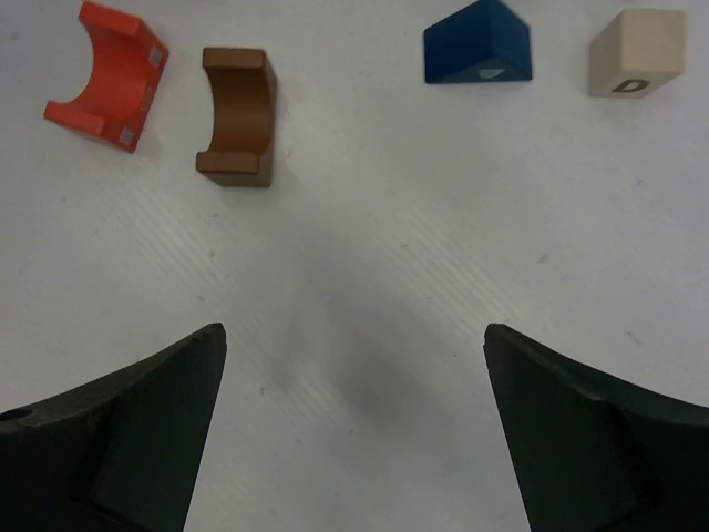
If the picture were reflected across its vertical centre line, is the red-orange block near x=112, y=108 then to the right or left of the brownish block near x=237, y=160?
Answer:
right
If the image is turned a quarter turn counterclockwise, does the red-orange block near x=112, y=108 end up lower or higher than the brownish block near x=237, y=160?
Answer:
lower
